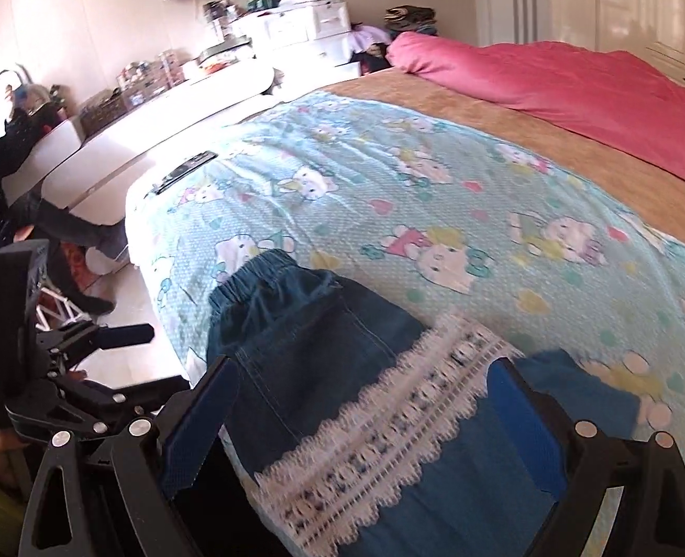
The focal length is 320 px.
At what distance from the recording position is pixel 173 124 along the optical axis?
3.788ft

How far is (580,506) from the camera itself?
3.8 centimetres

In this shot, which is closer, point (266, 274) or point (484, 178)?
point (266, 274)

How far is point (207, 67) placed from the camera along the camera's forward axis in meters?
1.191

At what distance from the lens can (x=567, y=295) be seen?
0.257 m

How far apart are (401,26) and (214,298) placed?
2384mm

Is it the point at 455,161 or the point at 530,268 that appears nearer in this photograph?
the point at 530,268

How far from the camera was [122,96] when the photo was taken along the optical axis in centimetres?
108.8

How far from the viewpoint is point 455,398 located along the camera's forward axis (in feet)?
0.647

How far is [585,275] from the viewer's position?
0.265 meters

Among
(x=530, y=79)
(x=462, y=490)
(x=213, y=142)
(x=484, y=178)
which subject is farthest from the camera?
(x=213, y=142)

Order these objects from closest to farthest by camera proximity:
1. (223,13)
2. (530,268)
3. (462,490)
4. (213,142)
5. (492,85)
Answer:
(462,490), (530,268), (492,85), (213,142), (223,13)

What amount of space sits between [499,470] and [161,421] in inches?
7.73

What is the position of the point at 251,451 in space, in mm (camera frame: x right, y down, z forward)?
(-67, 123, 200)

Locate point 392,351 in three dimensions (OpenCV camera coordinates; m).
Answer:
(0.038, 0.056, 0.238)

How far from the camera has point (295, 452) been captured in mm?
199

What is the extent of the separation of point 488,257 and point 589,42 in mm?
2572

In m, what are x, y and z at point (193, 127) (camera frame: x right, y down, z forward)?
(-0.673, -0.663, 1.209)

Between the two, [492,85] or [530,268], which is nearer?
[530,268]

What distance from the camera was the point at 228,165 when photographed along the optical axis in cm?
56.9

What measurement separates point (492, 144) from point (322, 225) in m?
0.326

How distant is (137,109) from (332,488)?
1566 mm

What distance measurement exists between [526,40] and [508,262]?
3.322 metres
